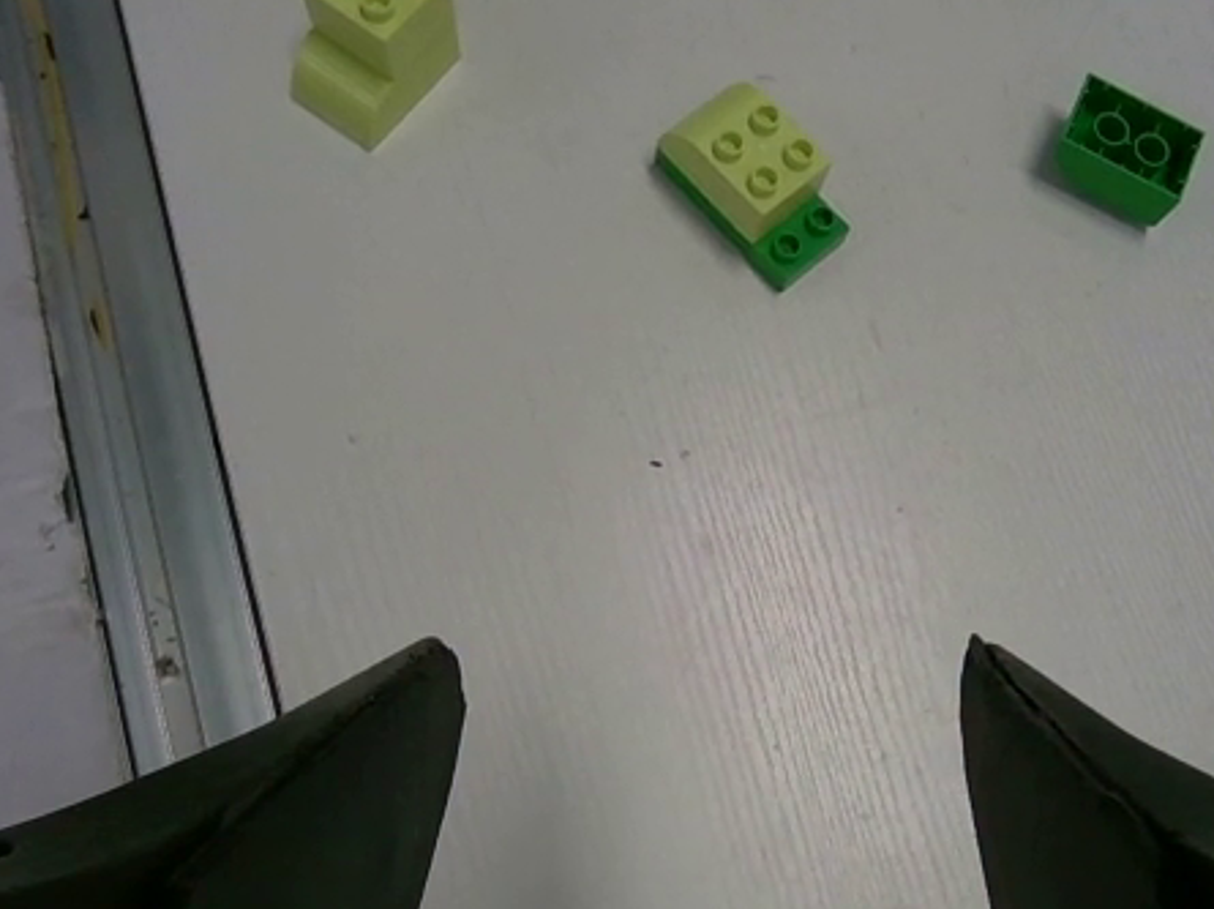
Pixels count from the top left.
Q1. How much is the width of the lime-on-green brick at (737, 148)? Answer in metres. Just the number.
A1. 0.046

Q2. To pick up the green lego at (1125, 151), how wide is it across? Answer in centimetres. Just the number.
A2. 4.8

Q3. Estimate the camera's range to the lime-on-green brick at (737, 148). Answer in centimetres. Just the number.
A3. 33.8

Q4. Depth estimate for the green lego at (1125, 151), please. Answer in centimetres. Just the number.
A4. 38.0

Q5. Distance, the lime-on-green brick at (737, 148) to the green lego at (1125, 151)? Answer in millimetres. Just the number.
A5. 145

